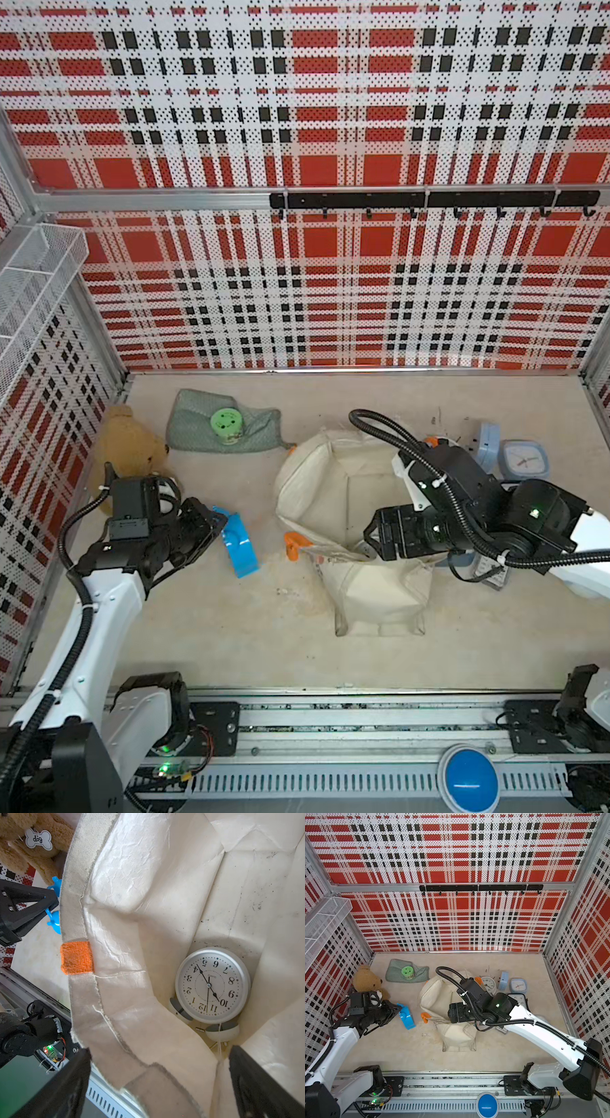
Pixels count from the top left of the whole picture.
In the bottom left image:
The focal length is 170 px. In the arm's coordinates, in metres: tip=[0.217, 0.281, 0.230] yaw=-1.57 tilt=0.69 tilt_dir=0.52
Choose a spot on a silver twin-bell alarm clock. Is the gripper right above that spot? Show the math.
Silver twin-bell alarm clock: pixel (212, 984)
Spot straight below the gripper: (201, 1014)
Error right in the image ≈ 0.016 m
Error up in the image ≈ 0.041 m
Image right, in the arm's axes = (cos(yaw), sin(yaw)) = (cos(-1.57), sin(-1.57)) = (0.001, -1.000)
Image up, in the arm's axes = (-sin(yaw), cos(yaw)) = (1.000, 0.001)
Move = error right · image right + error up · image up = 0.016 · (0.001, -1.000) + 0.041 · (1.000, 0.001) = (0.041, -0.016) m
New position = tip + move = (0.217, 0.281) + (0.041, -0.016) = (0.258, 0.265) m
Distance to move = √(0.041² + (-0.016)²) = 0.044 m
Lined up (within 0.02 m)? 0.044 ≥ 0.02, so no
